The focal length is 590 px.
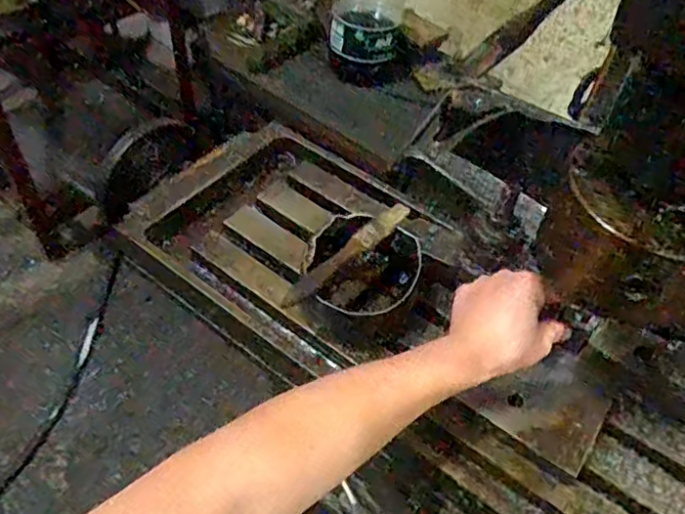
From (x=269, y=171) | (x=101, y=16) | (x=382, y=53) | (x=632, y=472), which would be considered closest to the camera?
(x=101, y=16)

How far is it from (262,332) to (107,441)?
0.585 feet

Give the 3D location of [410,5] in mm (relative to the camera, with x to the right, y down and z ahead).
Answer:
(181, -666, 1568)

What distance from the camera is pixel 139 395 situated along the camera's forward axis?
513 millimetres

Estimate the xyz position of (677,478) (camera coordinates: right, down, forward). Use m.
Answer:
(0.266, 0.176, 0.471)

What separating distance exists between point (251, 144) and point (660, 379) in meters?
0.490

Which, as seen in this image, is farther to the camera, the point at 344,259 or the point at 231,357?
the point at 231,357

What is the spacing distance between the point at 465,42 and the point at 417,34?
233 mm

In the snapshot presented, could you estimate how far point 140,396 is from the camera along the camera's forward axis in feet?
1.686

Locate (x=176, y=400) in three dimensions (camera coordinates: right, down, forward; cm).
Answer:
(-15.3, 13.1, 54.4)

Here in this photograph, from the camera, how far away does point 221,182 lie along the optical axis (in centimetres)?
66.0

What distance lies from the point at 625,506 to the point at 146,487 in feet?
1.175

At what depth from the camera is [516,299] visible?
456mm

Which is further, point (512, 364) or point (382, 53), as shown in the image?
point (382, 53)

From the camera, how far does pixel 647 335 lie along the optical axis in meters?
0.492

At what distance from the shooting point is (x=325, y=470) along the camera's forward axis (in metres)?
0.343

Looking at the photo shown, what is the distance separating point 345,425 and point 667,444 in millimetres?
304

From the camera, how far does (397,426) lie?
38.8cm

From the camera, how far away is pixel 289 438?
323mm

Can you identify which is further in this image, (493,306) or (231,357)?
(231,357)

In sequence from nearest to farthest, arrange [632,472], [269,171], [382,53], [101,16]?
[101,16] → [632,472] → [269,171] → [382,53]

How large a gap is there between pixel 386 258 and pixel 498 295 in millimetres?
143

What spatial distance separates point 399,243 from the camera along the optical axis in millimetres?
579
